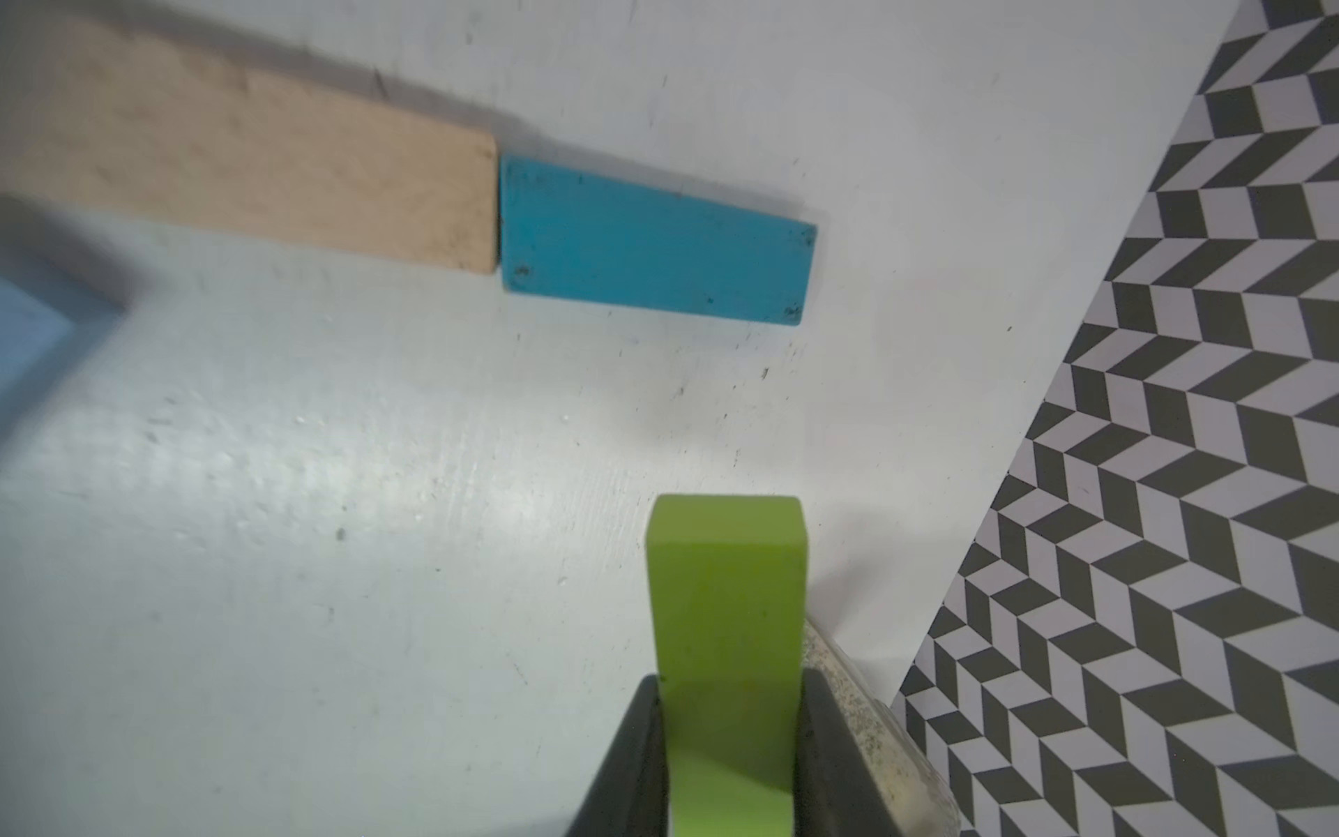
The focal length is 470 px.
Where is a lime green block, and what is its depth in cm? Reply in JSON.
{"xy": [713, 678], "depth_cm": 7.4}
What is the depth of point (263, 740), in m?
0.142
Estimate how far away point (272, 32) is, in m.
0.095
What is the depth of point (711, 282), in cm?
14.4
